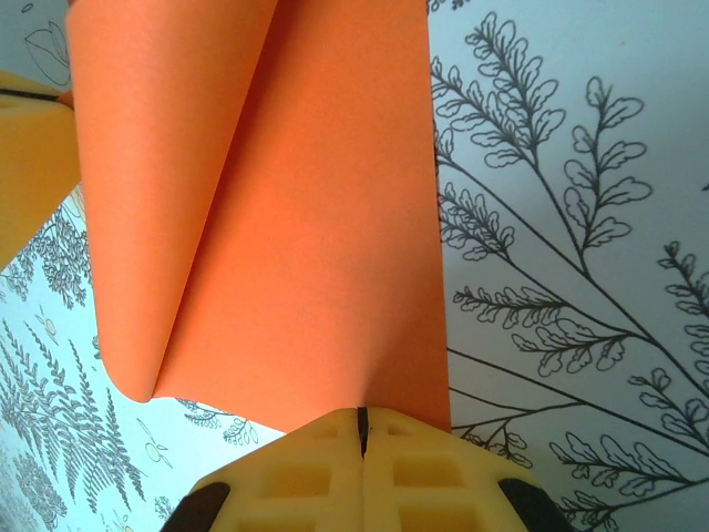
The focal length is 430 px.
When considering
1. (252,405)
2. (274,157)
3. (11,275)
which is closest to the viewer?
(274,157)

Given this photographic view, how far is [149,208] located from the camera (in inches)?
3.40

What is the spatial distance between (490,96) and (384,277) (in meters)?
0.036

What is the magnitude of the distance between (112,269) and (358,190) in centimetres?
6.2

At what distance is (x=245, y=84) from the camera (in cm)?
7.8

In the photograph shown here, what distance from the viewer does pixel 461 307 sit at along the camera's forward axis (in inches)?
2.97

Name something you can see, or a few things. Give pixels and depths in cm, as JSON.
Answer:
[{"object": "sheet", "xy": [299, 244], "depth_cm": 8.9}]

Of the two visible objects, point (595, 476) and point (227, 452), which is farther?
point (227, 452)

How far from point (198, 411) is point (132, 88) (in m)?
0.098

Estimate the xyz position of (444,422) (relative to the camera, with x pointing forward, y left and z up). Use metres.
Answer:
(0.083, -0.017, -0.030)

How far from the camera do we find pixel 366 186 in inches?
3.07

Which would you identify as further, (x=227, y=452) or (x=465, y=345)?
(x=227, y=452)

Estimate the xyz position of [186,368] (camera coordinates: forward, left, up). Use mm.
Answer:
(124, 49, -30)

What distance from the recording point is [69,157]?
101mm

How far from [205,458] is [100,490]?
10.3cm

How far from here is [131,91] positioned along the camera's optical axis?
0.071 m

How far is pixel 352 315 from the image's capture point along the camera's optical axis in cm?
8.8

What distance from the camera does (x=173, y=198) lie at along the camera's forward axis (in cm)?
8.6
